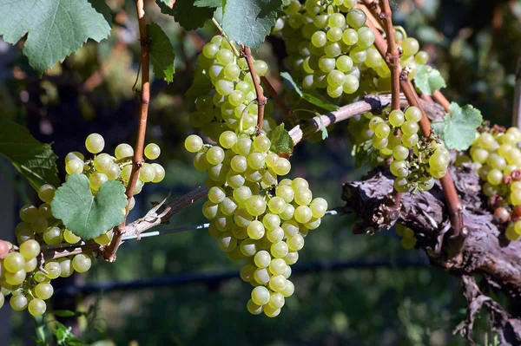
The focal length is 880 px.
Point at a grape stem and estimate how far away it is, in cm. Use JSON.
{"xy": [256, 85], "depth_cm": 66.3}
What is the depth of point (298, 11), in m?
0.771
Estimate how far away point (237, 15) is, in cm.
66.0
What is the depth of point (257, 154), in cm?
64.9
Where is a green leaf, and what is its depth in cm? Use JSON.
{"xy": [89, 206], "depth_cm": 62.1}
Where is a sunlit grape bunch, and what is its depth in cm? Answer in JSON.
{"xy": [256, 212], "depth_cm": 64.7}
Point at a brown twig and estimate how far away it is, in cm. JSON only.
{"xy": [424, 128], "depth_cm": 72.3}
